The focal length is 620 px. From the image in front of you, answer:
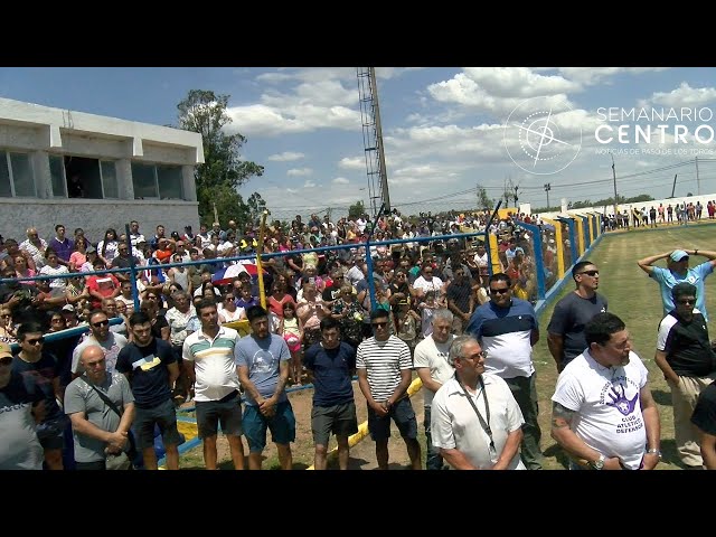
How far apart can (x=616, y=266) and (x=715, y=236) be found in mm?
11921

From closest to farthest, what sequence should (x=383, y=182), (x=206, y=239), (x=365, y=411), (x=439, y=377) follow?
1. (x=439, y=377)
2. (x=365, y=411)
3. (x=206, y=239)
4. (x=383, y=182)

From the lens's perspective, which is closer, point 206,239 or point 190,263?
point 190,263

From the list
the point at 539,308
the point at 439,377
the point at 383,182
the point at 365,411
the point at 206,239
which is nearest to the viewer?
the point at 439,377

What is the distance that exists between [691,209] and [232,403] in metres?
50.4

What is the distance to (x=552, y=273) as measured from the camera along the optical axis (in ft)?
49.5

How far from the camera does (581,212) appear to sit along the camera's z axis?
1976 inches

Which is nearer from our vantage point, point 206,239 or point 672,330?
point 672,330

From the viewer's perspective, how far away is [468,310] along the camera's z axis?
889cm

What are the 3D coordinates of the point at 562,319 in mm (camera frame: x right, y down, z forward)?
(1752, 437, 5305)

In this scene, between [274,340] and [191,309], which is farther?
[191,309]

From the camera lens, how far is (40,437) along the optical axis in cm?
489

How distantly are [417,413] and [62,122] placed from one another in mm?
14869

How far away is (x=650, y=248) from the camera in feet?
91.0

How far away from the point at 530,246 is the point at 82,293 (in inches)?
338

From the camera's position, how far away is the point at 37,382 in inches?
194

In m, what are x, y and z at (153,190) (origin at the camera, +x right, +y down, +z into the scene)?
(-7.28, -2.77, 22.05)

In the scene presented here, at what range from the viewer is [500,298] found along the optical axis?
5266 millimetres

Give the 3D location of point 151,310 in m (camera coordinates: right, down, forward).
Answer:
(-2.87, 0.58, 8.59)

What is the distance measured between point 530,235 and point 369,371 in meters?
8.35

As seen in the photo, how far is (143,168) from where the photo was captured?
21.7 metres

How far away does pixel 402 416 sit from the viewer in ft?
18.3

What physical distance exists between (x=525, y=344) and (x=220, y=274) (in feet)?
20.7
